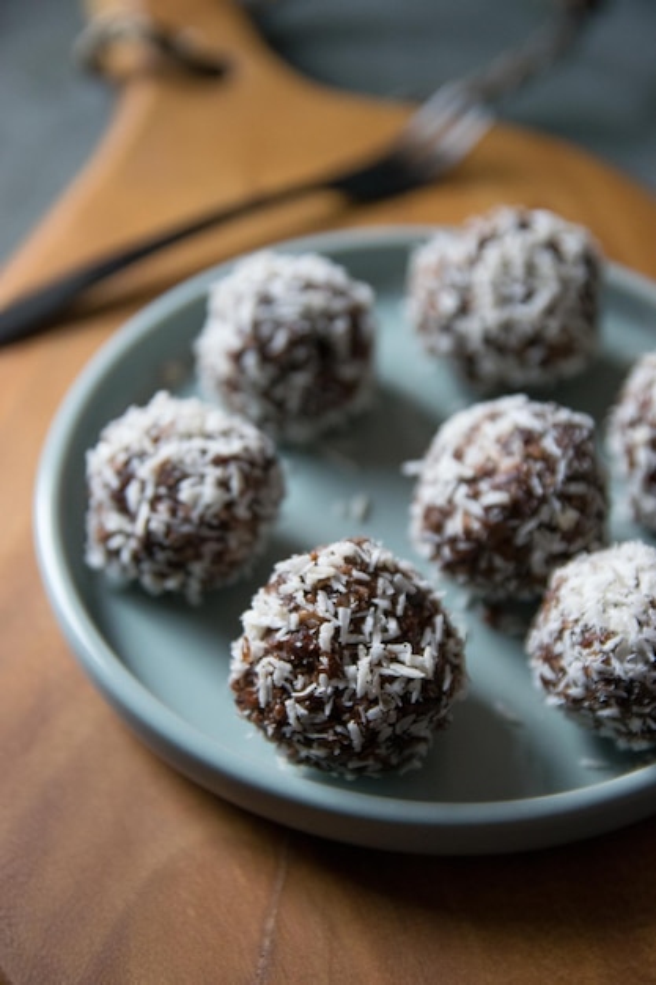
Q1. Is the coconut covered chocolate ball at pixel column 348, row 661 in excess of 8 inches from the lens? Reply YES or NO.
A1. YES.

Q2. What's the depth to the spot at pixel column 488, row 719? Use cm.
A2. Roughly 28.5 centimetres.

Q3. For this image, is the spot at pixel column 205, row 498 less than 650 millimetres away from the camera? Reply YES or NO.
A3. YES.

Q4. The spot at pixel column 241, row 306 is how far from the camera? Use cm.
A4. Roughly 32.2 centimetres.

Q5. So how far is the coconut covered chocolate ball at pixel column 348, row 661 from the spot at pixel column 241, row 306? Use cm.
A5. Roughly 8.7 centimetres.

